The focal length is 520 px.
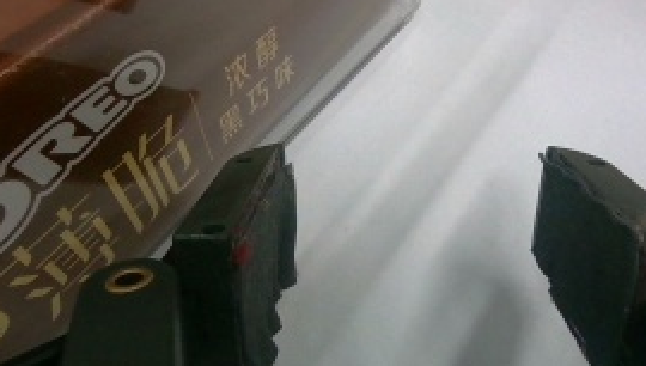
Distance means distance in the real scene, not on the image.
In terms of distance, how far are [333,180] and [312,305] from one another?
0.103 feet

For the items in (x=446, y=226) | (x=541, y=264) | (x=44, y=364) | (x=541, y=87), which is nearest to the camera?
(x=44, y=364)

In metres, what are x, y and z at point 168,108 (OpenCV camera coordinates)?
(-0.026, -0.013, 0.092)

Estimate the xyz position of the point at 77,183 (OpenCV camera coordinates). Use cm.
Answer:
(-3.8, 0.0, 8.3)

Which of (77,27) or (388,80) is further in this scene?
(388,80)

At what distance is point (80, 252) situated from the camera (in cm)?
9.2

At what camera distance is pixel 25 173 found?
0.246 ft

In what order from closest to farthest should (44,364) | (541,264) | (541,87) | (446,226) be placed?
(44,364)
(541,264)
(446,226)
(541,87)

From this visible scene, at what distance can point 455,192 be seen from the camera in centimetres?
12.5

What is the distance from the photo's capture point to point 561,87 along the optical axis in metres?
0.142

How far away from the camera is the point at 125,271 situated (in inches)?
2.54

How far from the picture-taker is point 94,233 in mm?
92

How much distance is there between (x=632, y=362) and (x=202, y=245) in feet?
0.198

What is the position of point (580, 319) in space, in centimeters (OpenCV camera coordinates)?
(4.0, 2.1, 7.8)

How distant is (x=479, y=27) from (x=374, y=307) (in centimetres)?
9.4

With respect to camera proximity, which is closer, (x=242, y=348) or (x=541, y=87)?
(x=242, y=348)

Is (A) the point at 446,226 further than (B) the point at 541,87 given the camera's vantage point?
No

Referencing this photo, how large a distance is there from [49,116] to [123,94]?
0.039 feet

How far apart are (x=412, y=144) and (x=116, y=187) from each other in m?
0.072

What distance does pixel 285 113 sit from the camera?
12.5cm

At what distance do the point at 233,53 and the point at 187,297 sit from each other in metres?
0.050

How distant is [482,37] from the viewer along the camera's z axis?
153 millimetres

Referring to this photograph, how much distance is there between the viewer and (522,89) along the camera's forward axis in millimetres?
142
